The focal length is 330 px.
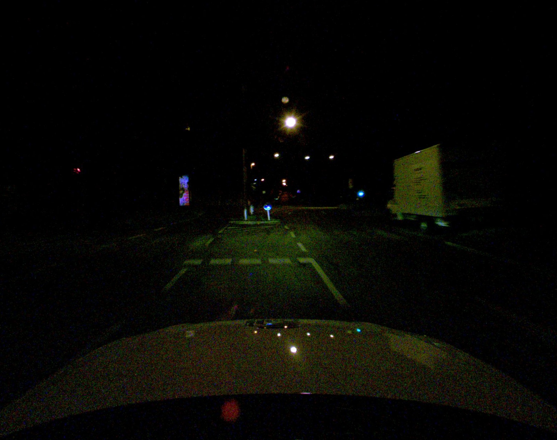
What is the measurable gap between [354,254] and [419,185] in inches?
209

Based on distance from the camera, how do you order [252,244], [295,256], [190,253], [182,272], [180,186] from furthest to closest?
[180,186], [252,244], [190,253], [295,256], [182,272]

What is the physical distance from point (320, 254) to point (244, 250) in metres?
2.13

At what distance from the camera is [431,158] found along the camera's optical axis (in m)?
10.9

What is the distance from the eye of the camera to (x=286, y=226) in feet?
52.3

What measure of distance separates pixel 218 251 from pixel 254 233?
4.21 m

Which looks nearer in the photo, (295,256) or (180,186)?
(295,256)

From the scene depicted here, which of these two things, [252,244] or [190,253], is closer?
[190,253]

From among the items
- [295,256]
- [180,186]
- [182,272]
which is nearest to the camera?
[182,272]

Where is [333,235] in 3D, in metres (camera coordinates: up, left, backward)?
(-0.56, -2.01, -12.19)

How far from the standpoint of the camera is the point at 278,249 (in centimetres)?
939

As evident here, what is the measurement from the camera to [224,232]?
14048 mm

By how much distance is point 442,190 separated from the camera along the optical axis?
34.2 ft

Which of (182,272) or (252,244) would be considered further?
(252,244)

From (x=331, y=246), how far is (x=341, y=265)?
8.11 ft

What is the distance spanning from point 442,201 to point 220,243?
710 cm

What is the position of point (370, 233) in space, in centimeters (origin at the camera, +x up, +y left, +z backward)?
(-50, -354, -1285)

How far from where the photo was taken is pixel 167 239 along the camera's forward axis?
11.9 meters

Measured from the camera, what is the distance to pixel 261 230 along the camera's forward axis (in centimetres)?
1463

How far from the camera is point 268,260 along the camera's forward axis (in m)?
7.69

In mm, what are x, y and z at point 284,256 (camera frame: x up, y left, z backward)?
(-903, -143, -8469)

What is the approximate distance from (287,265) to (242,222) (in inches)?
455

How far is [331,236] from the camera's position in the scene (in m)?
12.0
